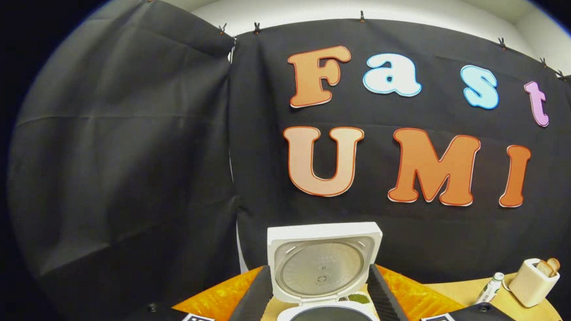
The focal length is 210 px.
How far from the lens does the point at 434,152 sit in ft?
2.047

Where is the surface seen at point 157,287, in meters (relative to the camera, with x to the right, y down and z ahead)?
(-0.480, 0.471, 0.503)

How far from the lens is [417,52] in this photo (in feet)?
2.118

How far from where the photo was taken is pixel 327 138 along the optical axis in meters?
0.806

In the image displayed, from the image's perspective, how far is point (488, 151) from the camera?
527 millimetres

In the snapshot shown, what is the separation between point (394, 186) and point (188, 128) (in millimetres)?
826

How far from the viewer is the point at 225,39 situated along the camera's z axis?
3.021 feet

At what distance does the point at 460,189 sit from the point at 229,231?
103.2 centimetres

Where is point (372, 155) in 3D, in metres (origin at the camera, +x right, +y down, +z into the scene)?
(0.321, -0.027, 0.727)

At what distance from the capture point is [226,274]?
33.53 inches

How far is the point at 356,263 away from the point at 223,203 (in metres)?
0.697

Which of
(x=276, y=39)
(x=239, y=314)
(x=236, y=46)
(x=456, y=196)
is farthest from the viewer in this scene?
(x=236, y=46)

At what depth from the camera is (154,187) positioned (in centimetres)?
59.5

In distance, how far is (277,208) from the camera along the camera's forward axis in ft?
3.138

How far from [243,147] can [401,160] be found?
0.684 metres

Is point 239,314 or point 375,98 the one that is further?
point 375,98

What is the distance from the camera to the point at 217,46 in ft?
2.887

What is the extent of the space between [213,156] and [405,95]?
2.745ft

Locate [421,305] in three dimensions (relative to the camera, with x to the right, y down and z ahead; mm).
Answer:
(67, 84, 65)

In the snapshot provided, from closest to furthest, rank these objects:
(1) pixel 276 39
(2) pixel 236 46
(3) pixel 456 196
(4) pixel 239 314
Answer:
(4) pixel 239 314 < (3) pixel 456 196 < (1) pixel 276 39 < (2) pixel 236 46

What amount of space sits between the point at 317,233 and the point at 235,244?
29.82 inches

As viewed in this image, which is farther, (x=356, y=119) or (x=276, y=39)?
(x=276, y=39)
